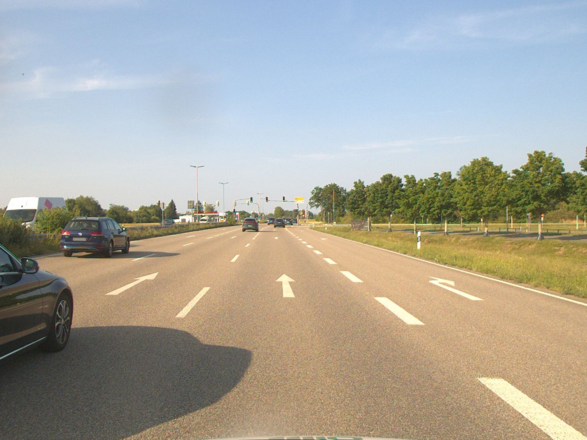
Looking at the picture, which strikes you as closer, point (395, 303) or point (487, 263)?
point (395, 303)

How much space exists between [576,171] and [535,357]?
47060 millimetres

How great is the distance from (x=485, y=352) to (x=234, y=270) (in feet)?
36.6

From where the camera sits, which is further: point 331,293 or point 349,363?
point 331,293

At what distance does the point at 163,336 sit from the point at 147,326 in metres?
0.77

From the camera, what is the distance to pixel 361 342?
293 inches

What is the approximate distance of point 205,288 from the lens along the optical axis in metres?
12.8

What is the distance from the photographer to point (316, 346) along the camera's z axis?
23.3 ft

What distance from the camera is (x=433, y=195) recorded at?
73613mm

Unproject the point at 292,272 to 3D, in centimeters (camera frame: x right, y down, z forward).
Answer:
(-2, 143, 1690)

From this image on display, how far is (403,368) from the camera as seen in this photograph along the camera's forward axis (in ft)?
20.3

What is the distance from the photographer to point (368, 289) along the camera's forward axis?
12.9 metres

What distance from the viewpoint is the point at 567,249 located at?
5027cm

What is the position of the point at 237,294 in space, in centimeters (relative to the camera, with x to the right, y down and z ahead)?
(-112, 142, 1187)

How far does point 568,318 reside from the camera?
9.45 meters

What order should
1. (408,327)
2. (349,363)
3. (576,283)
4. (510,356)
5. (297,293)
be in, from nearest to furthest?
(349,363)
(510,356)
(408,327)
(297,293)
(576,283)

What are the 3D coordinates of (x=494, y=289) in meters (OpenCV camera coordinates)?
(4.46, 1.48, 13.22)

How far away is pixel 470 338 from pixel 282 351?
257 cm

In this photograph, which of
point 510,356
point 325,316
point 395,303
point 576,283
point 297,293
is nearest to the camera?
point 510,356

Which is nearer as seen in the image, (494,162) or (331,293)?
(331,293)

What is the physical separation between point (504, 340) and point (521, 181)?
50.2 metres

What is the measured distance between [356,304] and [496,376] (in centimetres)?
487

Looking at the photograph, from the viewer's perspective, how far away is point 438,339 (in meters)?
7.63
